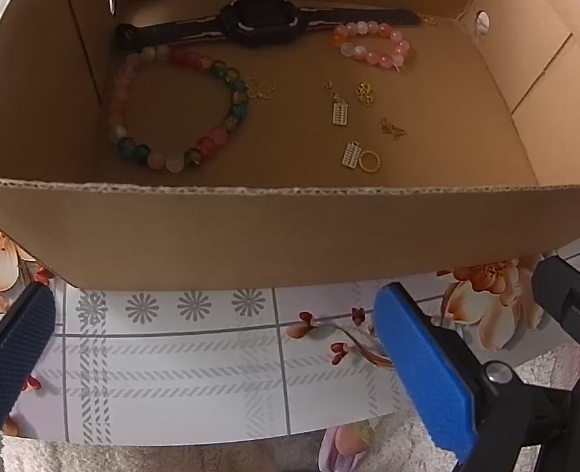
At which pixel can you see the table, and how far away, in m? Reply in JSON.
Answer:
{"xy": [185, 370], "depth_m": 0.164}

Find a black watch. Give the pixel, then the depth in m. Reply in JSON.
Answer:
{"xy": [262, 24], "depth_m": 0.223}

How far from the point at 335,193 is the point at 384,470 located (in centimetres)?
27.5

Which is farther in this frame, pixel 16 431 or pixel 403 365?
pixel 16 431

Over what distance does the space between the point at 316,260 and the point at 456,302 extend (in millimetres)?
108

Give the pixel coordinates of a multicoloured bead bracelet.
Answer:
[177, 113]

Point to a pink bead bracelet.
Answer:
[371,46]

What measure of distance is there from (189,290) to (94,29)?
0.144m

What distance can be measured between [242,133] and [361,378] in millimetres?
140

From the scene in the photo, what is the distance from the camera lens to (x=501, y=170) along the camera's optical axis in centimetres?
23.9

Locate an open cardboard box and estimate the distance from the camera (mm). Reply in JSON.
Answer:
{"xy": [274, 235], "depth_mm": 105}

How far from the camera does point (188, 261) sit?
0.124 metres

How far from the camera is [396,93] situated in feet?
0.788

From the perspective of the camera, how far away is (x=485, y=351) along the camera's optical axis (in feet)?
0.634

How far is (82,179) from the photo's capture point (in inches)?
6.42

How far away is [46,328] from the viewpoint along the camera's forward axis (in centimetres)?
9.1

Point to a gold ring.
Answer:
[368, 161]

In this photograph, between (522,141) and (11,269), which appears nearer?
(11,269)

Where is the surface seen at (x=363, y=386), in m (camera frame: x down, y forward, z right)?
(0.071, 0.177, 0.037)

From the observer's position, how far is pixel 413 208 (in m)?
0.095

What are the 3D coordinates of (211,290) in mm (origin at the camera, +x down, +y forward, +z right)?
(26, 179, -36)

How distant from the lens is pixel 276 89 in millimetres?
222
